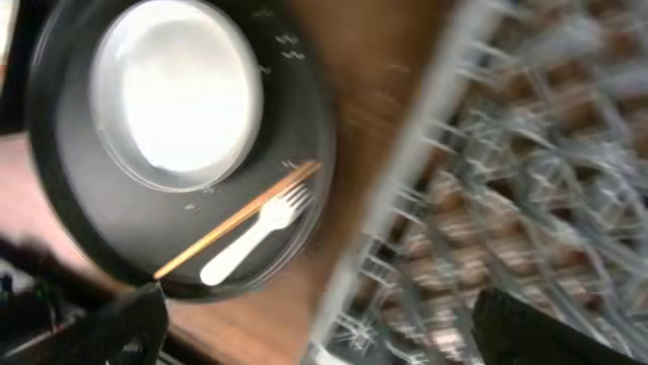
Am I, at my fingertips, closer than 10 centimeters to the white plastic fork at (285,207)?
No.
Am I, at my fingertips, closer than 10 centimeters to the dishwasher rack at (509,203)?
No.
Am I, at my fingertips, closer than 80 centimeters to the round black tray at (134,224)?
Yes.
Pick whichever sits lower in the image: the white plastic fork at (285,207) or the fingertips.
The fingertips.
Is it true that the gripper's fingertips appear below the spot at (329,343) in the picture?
No.
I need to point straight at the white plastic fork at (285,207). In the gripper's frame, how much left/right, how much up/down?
Left: 3.8 centimeters; down: 8.9 centimeters.
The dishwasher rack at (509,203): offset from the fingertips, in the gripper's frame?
Right: 15.9 centimeters; down: 6.0 centimeters; forward: 17.4 centimeters.
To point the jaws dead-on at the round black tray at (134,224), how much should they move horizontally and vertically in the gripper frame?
Left: 22.3 centimeters; down: 13.5 centimeters.
